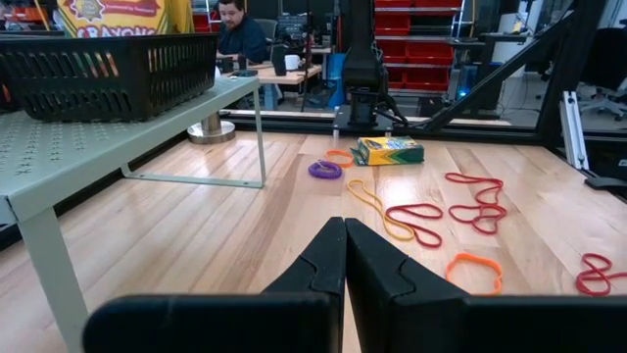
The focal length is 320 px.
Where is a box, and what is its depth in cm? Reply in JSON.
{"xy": [384, 151], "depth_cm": 52.5}
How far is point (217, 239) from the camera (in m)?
0.345
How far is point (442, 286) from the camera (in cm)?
6.1
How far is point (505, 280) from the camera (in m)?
0.288
